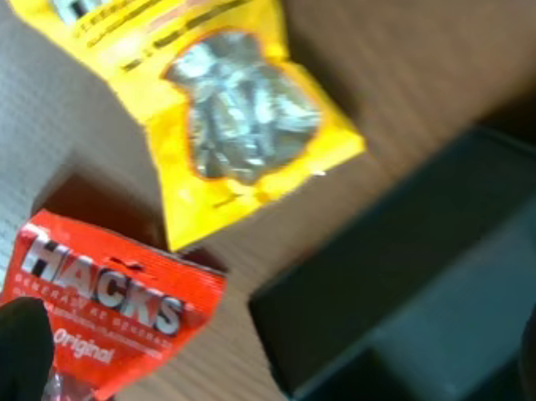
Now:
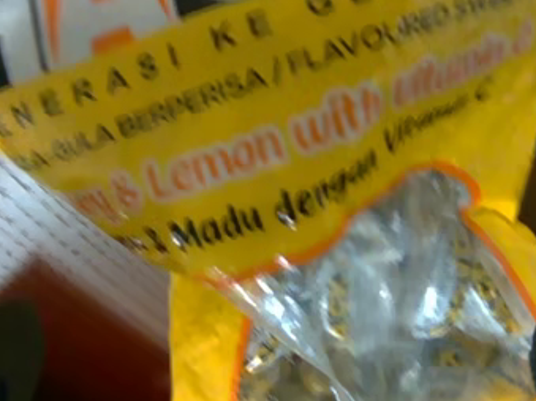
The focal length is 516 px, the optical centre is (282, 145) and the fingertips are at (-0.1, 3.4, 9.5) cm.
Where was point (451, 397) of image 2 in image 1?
[294, 153]
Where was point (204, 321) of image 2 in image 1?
[168, 132]
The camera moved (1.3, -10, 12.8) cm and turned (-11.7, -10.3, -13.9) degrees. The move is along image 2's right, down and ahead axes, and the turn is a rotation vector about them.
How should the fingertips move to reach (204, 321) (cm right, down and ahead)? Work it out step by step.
In image 1: (168, 132)
Lens distortion: small
With the camera's turn undone = (168, 132) rotated by (11.7, 10.3, 13.9) degrees = (279, 10)
Disparity in y = 10 − 321 = -311 px
Pixels from centre = 10 − 145 = -135 px
Depth = (focal length × move down − pixels from centre × move ahead) ÷ disparity = (516 × (-10) − (-135) × 12.8) ÷ (-311) = (-5160 − (-1728)) ÷ (-311) = -3432 ÷ (-311) = 11.0 cm
Right of the camera = (x − centre x) × depth ÷ focal length = (204 − 282) × 11.0 ÷ 516 = -1.7 cm
Down from the camera = (y − centre y) × depth ÷ focal length = (321 − 145) × 11.0 ÷ 516 = 3.8 cm
Offset = (right, down, depth) − fingertips = (-1.7, 3.8, 11.0) − (-0.1, 3.4, 9.5) = (-1.6, 0.4, 1.5) cm
Between the fingers? maybe
